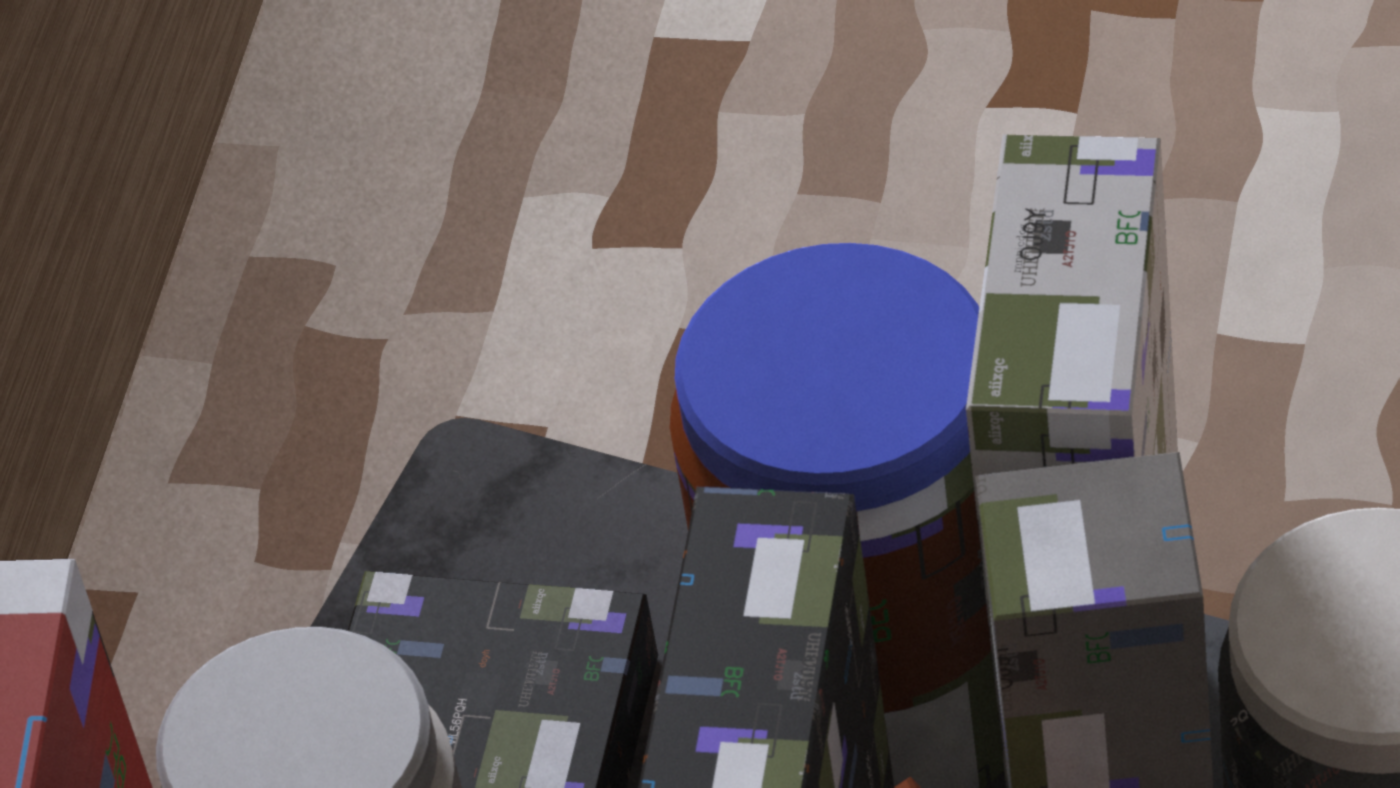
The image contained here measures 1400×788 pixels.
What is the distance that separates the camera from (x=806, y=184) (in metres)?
1.369

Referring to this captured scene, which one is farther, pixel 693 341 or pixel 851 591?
pixel 693 341

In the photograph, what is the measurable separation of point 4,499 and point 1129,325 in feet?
3.630

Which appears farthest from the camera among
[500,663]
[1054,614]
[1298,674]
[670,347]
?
[670,347]

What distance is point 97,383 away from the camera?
7.221 ft

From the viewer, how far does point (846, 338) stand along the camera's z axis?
1140mm

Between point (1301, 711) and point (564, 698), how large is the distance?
219 mm

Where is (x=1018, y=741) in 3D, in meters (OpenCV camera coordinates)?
(0.070, 0.077, 1.046)

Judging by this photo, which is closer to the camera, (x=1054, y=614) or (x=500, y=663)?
(x=1054, y=614)

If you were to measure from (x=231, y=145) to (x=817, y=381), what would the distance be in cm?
32.8

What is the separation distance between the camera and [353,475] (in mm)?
1316

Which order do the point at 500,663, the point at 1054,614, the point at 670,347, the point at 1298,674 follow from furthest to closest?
the point at 670,347
the point at 500,663
the point at 1298,674
the point at 1054,614

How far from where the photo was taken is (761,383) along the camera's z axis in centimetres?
113.4

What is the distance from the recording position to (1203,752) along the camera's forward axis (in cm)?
105.3

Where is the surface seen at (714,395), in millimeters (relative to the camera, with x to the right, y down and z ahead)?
(3, 0, 1133)

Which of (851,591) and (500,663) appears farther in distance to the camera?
(500,663)

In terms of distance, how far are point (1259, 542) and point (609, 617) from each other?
177 mm

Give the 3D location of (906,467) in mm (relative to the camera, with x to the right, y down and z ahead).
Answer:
(49, 17, 1115)

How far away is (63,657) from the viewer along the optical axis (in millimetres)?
1094

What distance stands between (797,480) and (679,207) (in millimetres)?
266

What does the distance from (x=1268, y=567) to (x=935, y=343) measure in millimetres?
96

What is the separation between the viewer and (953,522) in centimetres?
113.4

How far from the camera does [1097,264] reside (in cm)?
107.6
